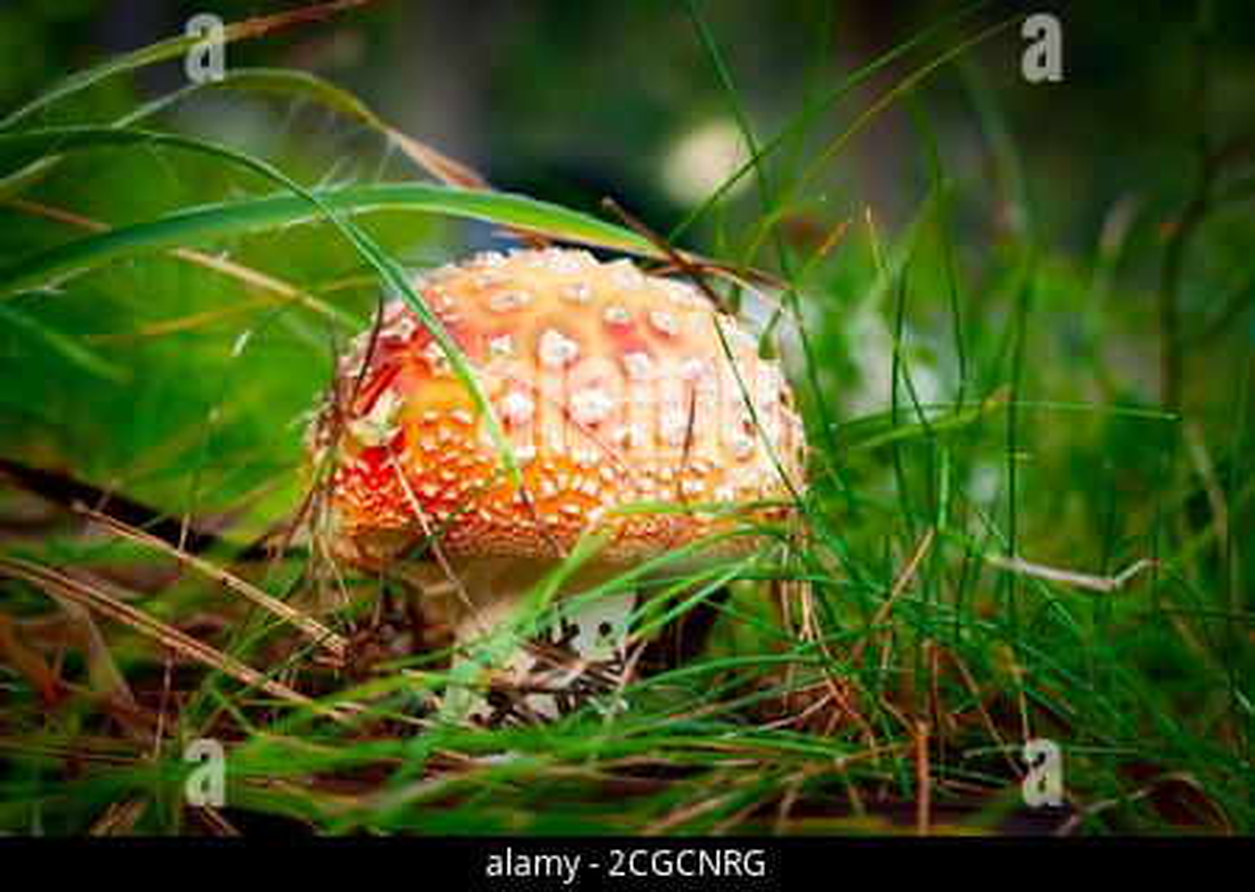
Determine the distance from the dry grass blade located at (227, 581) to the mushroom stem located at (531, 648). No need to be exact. 5 centimetres.
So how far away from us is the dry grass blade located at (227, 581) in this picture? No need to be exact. 32 centimetres.
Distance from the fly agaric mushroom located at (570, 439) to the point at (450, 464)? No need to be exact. 2 centimetres.
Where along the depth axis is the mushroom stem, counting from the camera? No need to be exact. 32 centimetres.
